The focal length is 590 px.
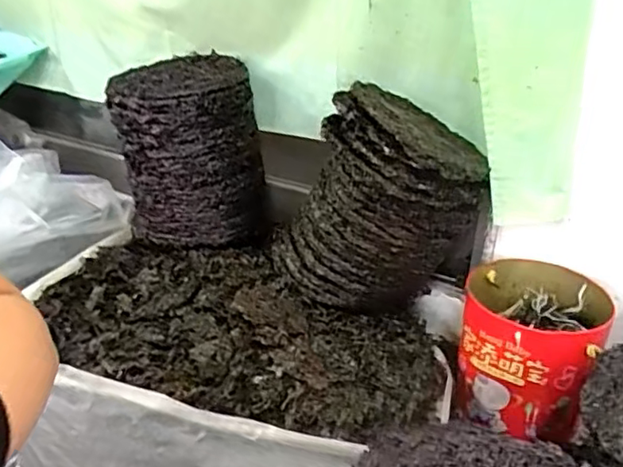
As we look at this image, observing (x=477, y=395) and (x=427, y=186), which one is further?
(x=477, y=395)

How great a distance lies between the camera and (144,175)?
32.91 inches

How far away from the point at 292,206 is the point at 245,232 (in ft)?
0.495

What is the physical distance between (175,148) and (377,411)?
1.411 ft

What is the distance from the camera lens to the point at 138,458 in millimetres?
570

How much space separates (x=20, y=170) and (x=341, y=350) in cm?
56.0

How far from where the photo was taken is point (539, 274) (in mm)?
789

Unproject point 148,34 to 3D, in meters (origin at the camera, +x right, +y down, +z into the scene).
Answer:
(-0.262, -0.321, 0.943)

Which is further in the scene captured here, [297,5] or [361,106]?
[297,5]

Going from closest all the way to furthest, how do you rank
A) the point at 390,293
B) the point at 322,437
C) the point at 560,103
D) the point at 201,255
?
the point at 322,437
the point at 560,103
the point at 390,293
the point at 201,255

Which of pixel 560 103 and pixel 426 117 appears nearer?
pixel 560 103

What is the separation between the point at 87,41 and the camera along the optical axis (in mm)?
1032

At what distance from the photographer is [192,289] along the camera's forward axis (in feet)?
2.583

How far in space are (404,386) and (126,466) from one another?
0.318m

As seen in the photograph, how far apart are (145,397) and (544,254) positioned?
0.558 meters

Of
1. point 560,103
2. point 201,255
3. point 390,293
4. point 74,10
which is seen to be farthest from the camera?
point 74,10

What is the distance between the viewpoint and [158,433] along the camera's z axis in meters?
0.570

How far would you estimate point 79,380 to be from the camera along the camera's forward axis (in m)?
0.584

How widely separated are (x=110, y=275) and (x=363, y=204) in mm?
360

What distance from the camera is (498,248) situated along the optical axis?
0.828m

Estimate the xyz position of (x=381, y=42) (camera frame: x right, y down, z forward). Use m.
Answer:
(0.101, -0.275, 0.843)

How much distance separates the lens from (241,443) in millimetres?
578

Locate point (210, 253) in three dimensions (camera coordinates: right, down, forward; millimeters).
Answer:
(-149, 30, 871)
